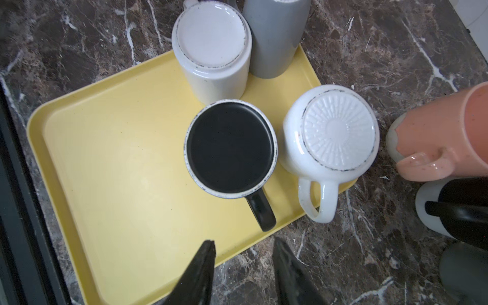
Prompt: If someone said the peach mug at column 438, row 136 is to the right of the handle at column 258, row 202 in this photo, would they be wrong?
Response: no

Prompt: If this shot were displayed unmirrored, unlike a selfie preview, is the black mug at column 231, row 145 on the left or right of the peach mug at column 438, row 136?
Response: left

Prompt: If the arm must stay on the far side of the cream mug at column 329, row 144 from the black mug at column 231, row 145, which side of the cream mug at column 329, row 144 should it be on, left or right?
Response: right

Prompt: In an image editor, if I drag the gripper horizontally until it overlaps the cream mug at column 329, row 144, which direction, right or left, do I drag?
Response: right

